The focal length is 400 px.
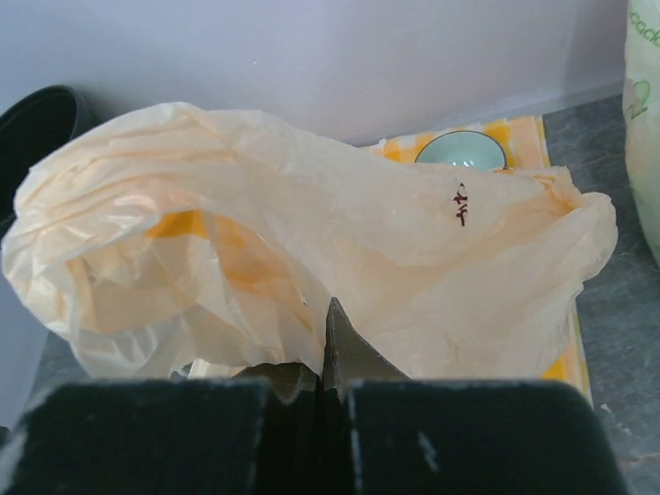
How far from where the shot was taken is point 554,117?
54.2 centimetres

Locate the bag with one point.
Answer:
[309, 248]

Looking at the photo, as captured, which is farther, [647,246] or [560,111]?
[560,111]

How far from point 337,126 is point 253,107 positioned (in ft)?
0.42

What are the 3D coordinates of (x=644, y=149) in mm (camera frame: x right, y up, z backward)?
(281, 89, -355)

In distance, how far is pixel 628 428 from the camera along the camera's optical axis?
14.95 inches

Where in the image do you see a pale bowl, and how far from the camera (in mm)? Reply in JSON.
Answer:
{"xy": [461, 152], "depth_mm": 526}

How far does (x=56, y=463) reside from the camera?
0.03 meters

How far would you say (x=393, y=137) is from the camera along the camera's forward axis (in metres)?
0.63

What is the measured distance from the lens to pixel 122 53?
1.659ft

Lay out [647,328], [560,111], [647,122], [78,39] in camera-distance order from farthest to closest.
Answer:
[560,111]
[78,39]
[647,328]
[647,122]

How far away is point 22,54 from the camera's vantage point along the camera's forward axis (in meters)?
0.51

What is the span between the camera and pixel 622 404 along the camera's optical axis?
15.30 inches

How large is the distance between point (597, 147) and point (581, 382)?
29.1cm

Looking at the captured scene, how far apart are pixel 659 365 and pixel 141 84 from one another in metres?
0.69

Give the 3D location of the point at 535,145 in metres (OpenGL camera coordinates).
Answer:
(0.275, 0.136, -0.530)

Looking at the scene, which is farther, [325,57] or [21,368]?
[21,368]

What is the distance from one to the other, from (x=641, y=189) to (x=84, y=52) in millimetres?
643

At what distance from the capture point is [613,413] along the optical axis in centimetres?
38.9
